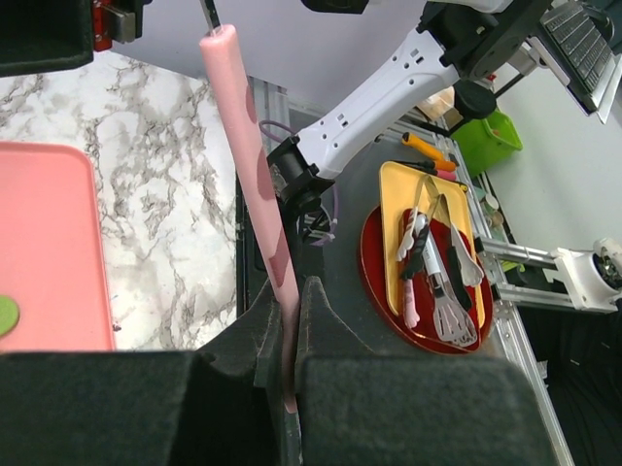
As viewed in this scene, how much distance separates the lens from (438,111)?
3.298 ft

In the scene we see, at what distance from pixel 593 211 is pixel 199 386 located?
2459mm

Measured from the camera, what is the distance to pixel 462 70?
0.39m

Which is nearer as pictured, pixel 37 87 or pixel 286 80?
pixel 37 87

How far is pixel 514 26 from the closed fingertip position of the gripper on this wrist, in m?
0.35

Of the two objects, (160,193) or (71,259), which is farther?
(160,193)

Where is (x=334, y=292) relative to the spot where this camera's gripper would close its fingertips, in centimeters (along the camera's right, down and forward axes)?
(3.9, 6.6, 44.2)

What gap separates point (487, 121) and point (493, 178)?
1.451 ft

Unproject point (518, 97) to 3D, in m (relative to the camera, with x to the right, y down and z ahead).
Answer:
(1.331, -0.914, 2.457)

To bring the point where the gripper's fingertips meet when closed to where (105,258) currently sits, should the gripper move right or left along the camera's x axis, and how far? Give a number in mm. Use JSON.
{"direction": "left", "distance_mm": 244}

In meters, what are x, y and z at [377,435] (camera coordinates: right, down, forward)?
(0.005, 0.016, 0.030)

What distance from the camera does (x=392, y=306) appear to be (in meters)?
0.61

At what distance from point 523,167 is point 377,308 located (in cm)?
223.1

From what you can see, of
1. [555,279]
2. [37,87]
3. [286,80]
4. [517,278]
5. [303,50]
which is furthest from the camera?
[555,279]

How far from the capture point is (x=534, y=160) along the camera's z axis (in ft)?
7.60

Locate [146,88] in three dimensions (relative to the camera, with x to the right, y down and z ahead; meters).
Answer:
(-0.270, -0.240, 0.607)

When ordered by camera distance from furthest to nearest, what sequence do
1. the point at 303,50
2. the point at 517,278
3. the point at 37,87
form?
the point at 517,278 → the point at 303,50 → the point at 37,87

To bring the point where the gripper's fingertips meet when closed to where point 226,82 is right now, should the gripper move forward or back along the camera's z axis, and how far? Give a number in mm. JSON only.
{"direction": "back", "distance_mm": 72}

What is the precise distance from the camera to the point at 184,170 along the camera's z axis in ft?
1.87

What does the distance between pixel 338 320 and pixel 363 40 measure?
714mm

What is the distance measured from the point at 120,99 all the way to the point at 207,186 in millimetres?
190

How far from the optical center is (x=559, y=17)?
21.19 inches

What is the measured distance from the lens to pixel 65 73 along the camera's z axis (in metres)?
0.55

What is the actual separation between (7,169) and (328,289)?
44.1 cm

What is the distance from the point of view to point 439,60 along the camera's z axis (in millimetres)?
392

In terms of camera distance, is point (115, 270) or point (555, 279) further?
point (555, 279)

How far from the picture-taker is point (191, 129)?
61.2 cm
